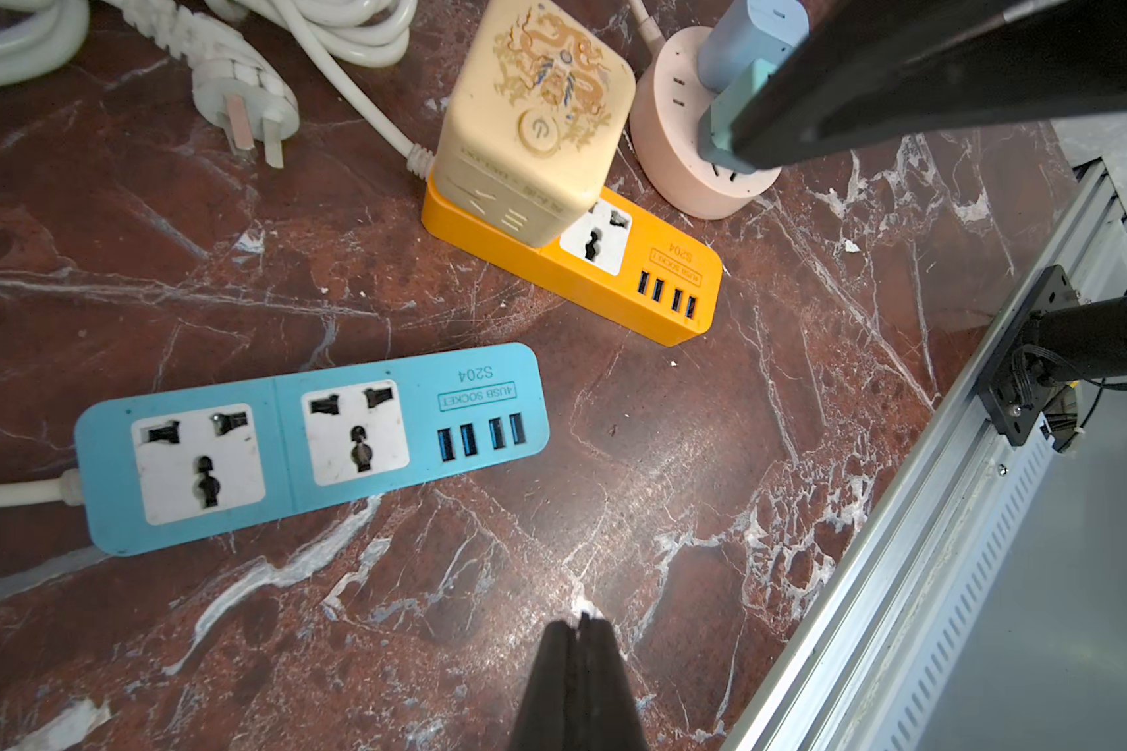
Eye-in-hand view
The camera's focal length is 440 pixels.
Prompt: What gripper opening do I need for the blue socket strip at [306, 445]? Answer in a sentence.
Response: Measured across, the blue socket strip at [306, 445] comes to 0.048m.

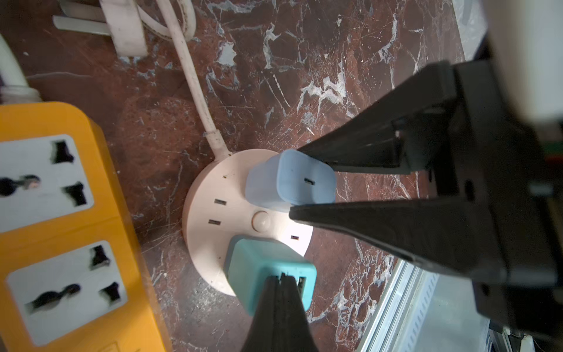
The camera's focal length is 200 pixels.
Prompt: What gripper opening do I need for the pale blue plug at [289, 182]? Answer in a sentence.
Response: Measured across, the pale blue plug at [289, 182] comes to 0.027m.

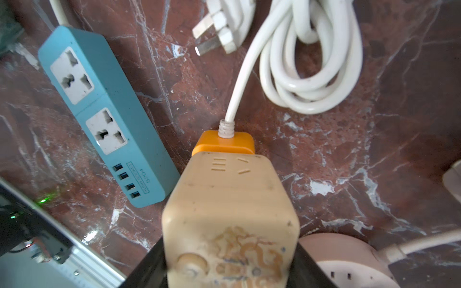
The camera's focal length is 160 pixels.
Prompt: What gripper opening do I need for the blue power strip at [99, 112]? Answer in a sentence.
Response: Measured across, the blue power strip at [99, 112] comes to 0.057m.

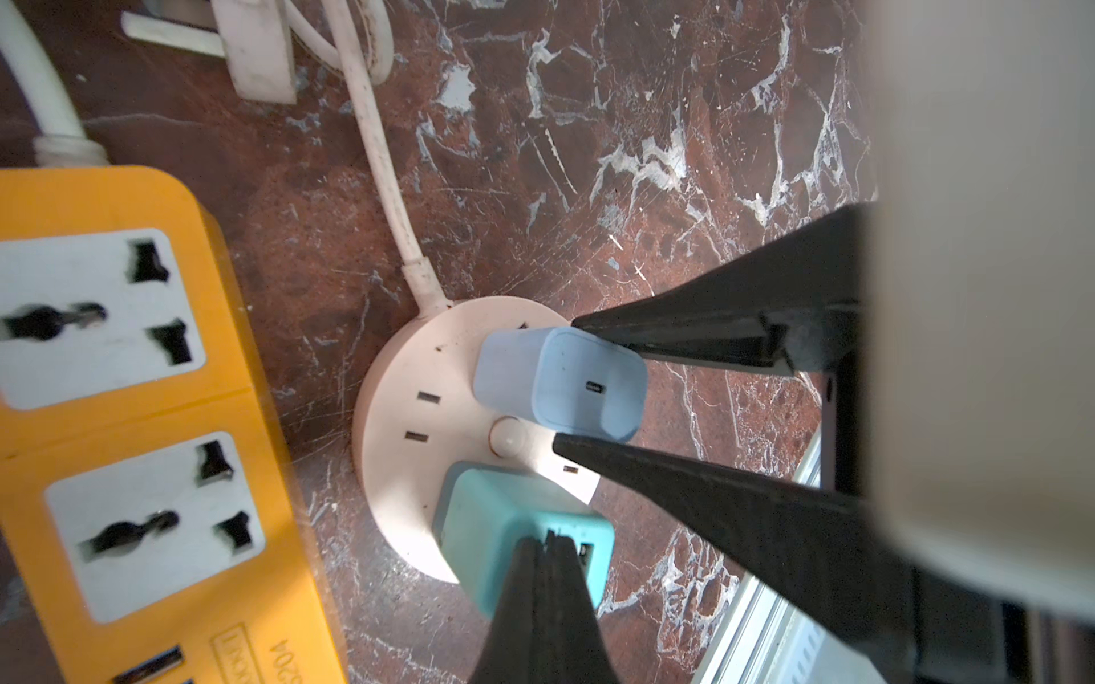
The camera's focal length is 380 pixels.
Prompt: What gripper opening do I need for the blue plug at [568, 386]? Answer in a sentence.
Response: Measured across, the blue plug at [568, 386] comes to 0.027m.

